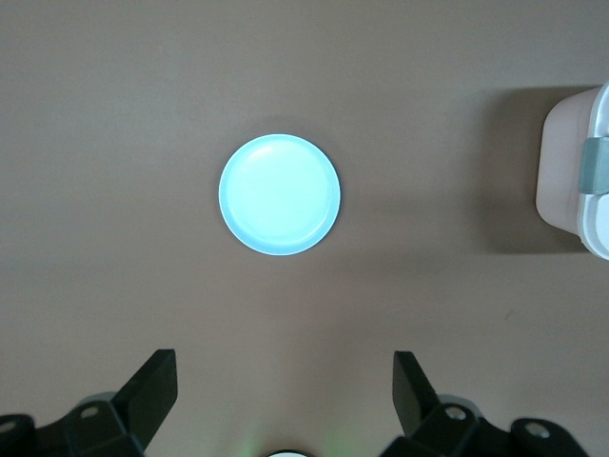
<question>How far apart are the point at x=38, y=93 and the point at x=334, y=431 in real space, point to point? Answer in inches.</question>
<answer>29.1in.</answer>
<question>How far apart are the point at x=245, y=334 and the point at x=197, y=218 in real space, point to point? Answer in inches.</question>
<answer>8.4in.</answer>
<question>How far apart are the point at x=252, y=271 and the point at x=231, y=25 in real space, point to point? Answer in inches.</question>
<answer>14.7in.</answer>
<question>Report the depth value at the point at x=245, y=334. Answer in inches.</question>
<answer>24.8in.</answer>
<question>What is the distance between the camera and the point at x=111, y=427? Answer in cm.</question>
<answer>9.8cm.</answer>
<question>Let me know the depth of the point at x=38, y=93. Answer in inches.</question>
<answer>21.7in.</answer>
